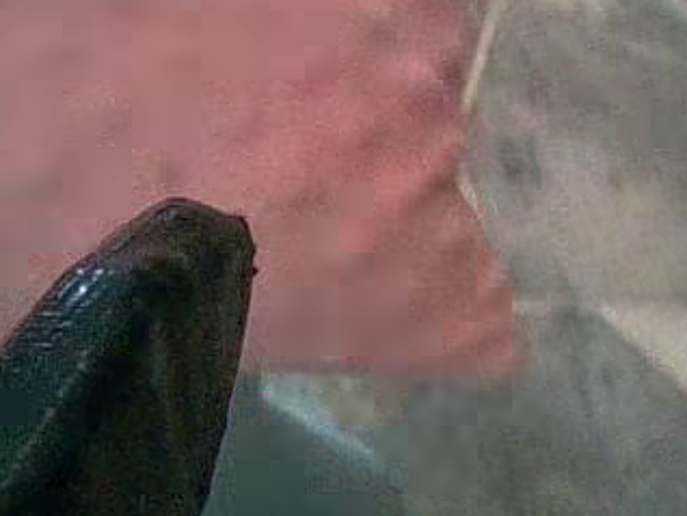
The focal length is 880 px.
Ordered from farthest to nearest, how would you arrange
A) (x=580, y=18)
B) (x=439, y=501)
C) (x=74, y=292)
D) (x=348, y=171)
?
(x=580, y=18), (x=439, y=501), (x=348, y=171), (x=74, y=292)

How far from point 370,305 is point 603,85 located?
1.556 ft

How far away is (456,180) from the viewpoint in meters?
0.192

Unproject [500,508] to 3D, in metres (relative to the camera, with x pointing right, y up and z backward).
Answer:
(0.094, -0.148, -0.525)

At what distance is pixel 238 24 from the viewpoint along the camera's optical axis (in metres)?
0.187

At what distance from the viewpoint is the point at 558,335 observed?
551mm

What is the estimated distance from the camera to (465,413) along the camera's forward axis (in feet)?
1.786

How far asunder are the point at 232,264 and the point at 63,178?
0.322 ft

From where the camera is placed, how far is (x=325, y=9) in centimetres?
18.9

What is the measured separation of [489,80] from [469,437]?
9.89 inches

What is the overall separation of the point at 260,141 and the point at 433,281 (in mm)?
47

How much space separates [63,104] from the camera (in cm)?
18.6

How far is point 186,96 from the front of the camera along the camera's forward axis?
0.185m

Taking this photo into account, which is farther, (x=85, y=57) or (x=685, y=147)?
(x=685, y=147)

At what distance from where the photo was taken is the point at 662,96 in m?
0.595

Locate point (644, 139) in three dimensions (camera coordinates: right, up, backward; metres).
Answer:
(0.212, 0.083, -0.586)

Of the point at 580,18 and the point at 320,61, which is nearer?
the point at 320,61

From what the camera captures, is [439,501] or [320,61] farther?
[439,501]

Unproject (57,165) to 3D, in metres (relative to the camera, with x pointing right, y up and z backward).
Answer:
(-0.057, 0.019, -0.185)

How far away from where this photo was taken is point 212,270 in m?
0.091

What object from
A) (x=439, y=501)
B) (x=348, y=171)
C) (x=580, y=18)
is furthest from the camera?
(x=580, y=18)

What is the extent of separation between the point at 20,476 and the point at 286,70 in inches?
5.34
